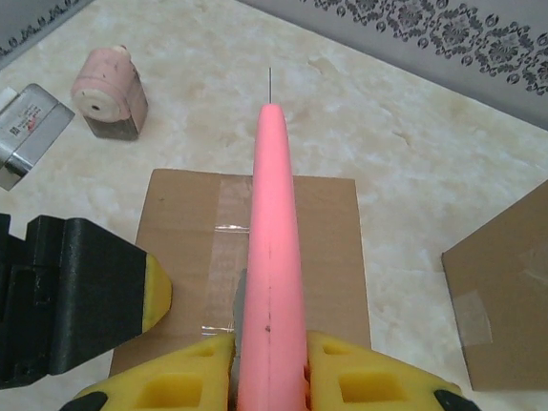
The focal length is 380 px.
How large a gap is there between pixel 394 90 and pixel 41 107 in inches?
17.73

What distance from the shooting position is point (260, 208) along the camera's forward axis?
0.093 metres

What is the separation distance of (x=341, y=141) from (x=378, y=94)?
98 mm

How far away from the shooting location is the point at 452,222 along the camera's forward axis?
42.3 cm

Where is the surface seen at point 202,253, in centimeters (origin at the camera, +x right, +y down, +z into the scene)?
(-4.1, 2.8, 21.5)

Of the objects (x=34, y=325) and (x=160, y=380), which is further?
(x=34, y=325)

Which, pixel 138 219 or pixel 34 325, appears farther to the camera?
pixel 138 219

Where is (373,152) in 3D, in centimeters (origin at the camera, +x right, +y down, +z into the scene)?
(12.2, -6.5, 46.3)

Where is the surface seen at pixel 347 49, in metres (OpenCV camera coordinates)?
(0.106, -0.227, 0.548)

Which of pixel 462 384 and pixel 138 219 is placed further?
pixel 138 219

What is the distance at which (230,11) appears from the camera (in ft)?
1.894

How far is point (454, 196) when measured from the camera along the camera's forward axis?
1.439 ft

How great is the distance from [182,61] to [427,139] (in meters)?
0.344

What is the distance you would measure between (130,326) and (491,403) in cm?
33.7

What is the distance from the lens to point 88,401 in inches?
2.34

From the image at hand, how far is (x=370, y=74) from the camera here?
1.726 ft

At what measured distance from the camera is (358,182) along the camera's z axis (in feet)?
1.447

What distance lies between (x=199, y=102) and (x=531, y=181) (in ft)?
1.382

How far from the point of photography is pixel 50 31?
0.560 metres

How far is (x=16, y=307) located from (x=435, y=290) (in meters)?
0.365

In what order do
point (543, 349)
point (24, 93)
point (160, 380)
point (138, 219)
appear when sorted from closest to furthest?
point (160, 380) < point (24, 93) < point (543, 349) < point (138, 219)

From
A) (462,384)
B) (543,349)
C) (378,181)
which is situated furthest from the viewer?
(378,181)

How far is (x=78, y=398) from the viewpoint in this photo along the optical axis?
61 millimetres
